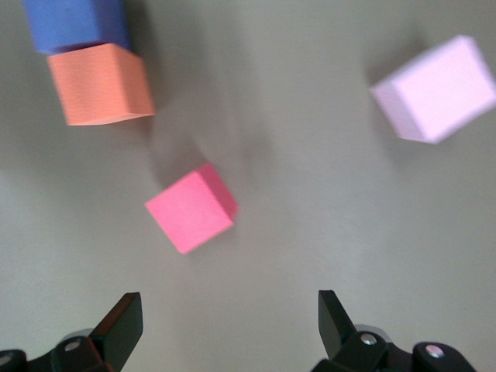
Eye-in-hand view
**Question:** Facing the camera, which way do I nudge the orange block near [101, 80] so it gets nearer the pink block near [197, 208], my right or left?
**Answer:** left

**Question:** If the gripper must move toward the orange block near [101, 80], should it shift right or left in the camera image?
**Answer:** left

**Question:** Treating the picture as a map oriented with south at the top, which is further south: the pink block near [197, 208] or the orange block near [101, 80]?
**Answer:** the orange block

